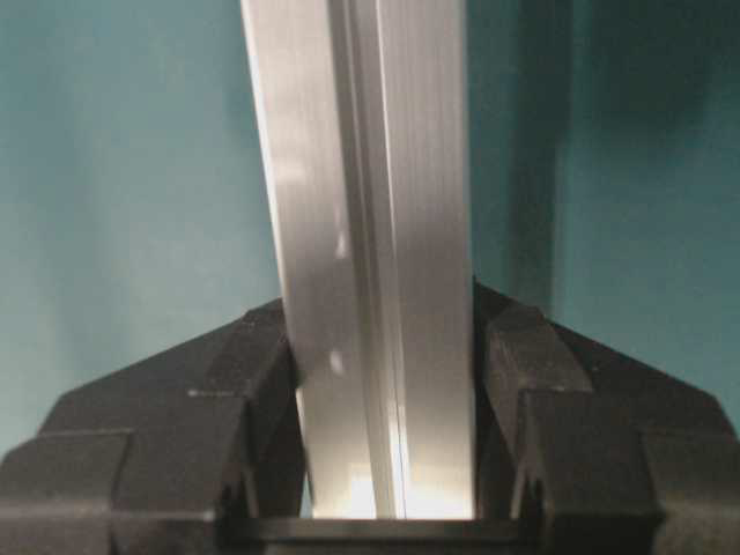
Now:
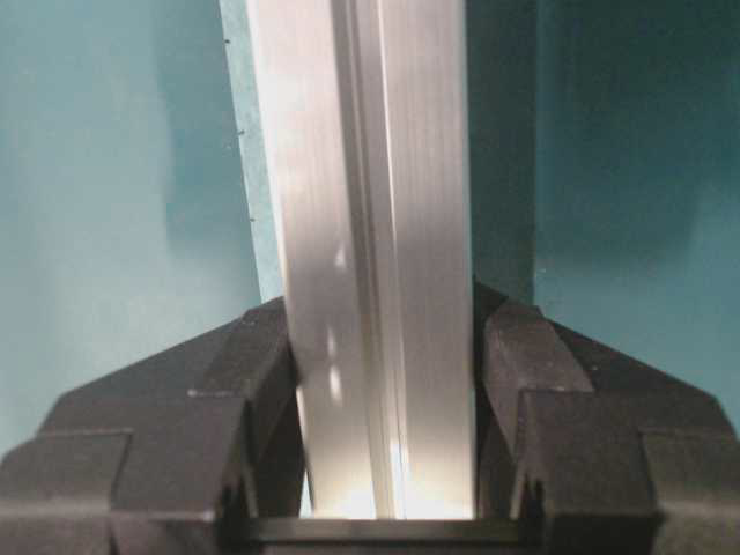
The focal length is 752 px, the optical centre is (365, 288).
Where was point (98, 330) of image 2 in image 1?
[149, 279]
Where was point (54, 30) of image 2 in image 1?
[113, 23]
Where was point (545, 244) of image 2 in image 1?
[529, 201]
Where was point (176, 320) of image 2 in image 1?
[215, 270]
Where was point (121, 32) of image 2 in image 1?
[170, 25]
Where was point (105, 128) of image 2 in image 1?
[156, 106]
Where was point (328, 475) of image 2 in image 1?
moved
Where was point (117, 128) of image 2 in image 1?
[166, 106]
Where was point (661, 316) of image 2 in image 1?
[631, 262]
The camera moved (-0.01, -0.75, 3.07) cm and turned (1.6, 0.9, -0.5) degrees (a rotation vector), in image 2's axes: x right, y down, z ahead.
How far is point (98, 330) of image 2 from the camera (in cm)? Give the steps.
Match in image 1: (149, 279)
Lens distortion: small
With the camera's turn undone = (149, 279) rotated by (-1.6, -0.9, 0.5) degrees = (136, 298)
Shift in x = 136 − 98 = 38 px
Pixels from centre = 136 − 365 = -229 px
Depth = (focal length × move right − pixels from centre × move ahead) ÷ shift = (752 × (-0.01) − (-229) × 3.07) ÷ 38 = (-7.52 − (-703.03)) ÷ 38 = 695.51 ÷ 38 = 18.3 cm
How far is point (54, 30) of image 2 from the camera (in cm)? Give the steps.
Match in image 1: (113, 23)
Lens distortion: small
With the camera's turn undone = (113, 23) rotated by (-1.6, -0.9, 0.5) degrees = (104, 43)
Shift in x = 104 − 54 = 50 px
Pixels from centre = 104 − 365 = -261 px
Depth = (focal length × move right − pixels from centre × move ahead) ÷ shift = (752 × (-0.01) − (-261) × 3.07) ÷ 50 = (-7.52 − (-801.27)) ÷ 50 = 793.75 ÷ 50 = 15.9 cm
